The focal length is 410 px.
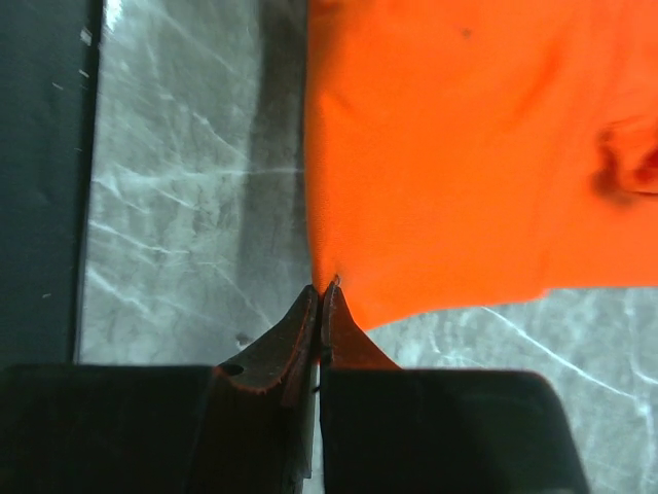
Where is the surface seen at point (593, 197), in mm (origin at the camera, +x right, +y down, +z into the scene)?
(155, -29, 242)

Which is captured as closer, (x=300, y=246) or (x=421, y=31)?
(x=421, y=31)

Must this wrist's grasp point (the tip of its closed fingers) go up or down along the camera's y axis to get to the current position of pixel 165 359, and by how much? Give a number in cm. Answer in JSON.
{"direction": "down", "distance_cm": 3.7}

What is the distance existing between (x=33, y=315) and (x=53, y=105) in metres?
0.09

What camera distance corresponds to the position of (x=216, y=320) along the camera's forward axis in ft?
0.65

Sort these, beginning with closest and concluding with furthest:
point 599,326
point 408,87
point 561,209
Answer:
point 408,87, point 561,209, point 599,326

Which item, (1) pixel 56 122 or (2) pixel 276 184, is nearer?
(1) pixel 56 122

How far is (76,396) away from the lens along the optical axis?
0.03 metres

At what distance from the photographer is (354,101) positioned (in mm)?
171

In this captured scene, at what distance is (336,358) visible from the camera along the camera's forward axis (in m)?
0.08

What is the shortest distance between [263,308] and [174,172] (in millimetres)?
78

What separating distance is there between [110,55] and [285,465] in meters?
0.16

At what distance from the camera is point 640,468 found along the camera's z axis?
15.00 inches

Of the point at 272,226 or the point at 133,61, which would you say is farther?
the point at 272,226

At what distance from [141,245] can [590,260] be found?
26.3 cm

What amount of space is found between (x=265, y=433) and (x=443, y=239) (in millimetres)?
175

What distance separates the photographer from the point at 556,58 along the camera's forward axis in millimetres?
198

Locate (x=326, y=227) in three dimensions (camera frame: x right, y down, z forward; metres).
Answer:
(-0.005, -0.008, 0.181)

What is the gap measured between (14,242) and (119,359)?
6.7 cm

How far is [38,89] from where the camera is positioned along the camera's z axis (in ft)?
0.48

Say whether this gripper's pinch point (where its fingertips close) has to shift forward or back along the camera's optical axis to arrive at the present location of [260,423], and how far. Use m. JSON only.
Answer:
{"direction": "back", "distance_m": 0.099}

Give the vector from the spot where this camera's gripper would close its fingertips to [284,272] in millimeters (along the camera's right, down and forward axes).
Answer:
(-21, -5, 53)

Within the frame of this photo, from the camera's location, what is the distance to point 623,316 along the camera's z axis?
0.30 meters

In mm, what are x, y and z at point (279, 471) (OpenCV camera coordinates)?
(-9, 36, 64)

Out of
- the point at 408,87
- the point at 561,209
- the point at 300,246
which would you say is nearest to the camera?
the point at 408,87

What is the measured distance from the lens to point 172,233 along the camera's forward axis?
0.588ft

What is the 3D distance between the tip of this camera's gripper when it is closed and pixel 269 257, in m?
0.06
